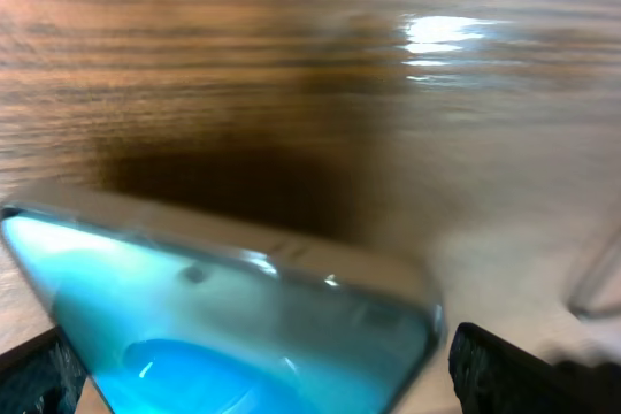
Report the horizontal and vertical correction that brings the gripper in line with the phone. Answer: 0.4 in left; 0.6 in up
